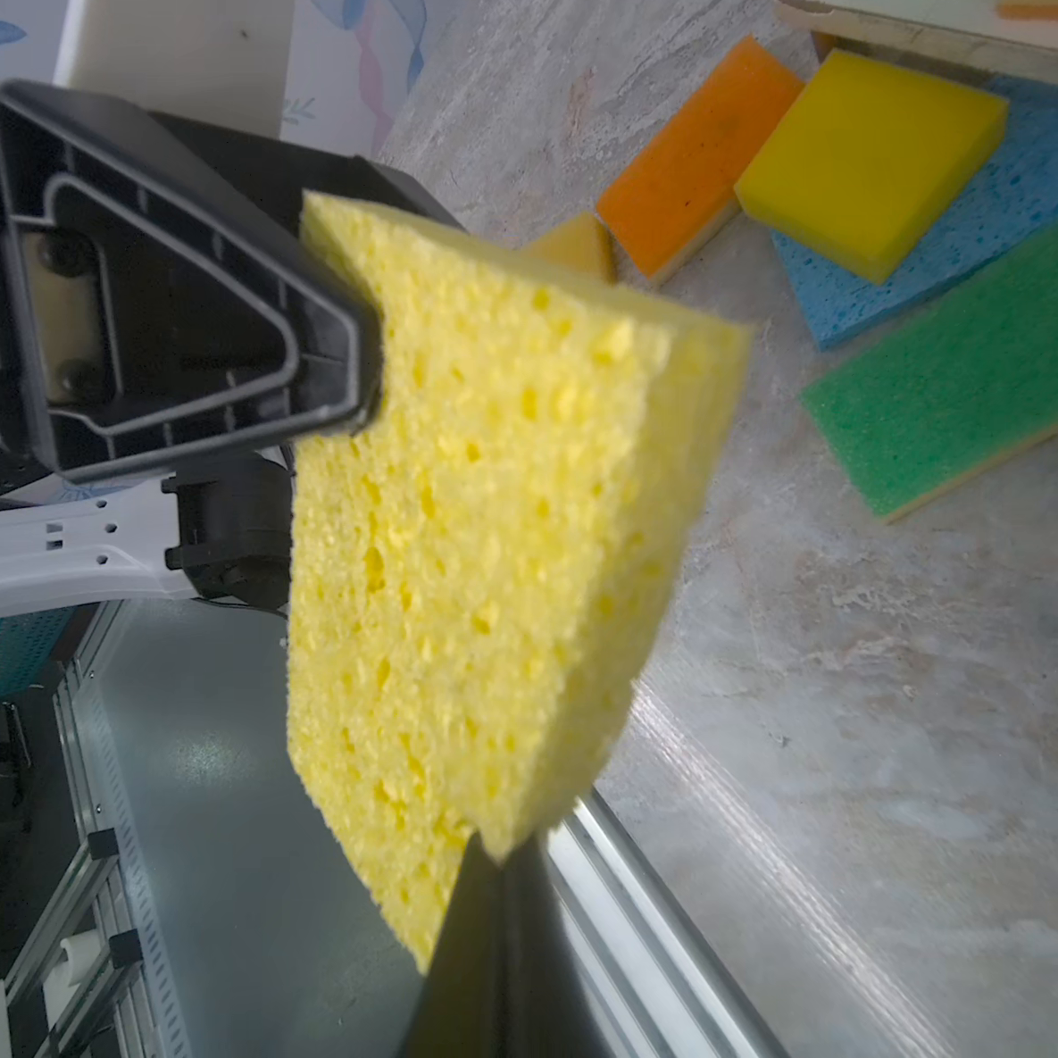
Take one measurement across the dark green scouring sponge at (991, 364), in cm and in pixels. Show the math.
Real size ≈ 7.0 cm
Edge pixels: (949, 294), (1039, 441)
Apparent size = √((1039 - 949)² + (441 - 294)²) = 172 px
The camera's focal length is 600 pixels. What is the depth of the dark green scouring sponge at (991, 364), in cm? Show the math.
Depth = focal length × real size / apparent size = 600 × 7.0 / 172 = 24.4 cm
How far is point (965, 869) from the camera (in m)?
0.248
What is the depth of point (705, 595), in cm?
32.7
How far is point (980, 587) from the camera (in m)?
0.258
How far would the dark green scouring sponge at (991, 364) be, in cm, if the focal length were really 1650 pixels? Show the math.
Depth = focal length × real size / apparent size = 1650 × 7.0 / 172 = 67.2 cm
